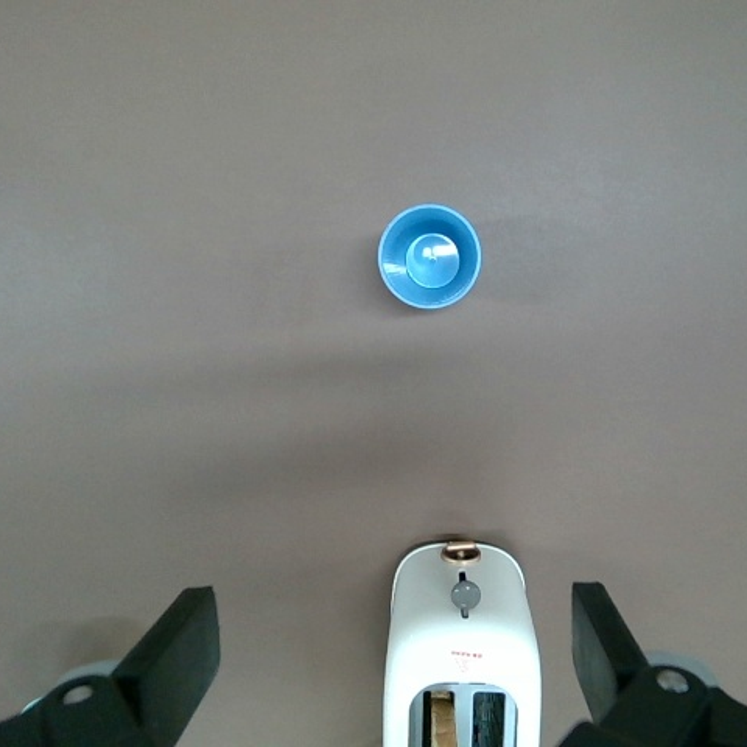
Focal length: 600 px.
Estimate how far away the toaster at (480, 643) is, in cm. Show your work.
Real size ≈ 12.5 cm
Endpoints: (388, 643), (536, 643)
Size in pixels = 536 − 388 = 148 px
Distance from the camera = focal length × real size ÷ size in pixels = 600 × 12.5 ÷ 148 = 50.7 cm
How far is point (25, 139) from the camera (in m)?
0.577
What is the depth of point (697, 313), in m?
0.585
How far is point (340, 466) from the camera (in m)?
0.623
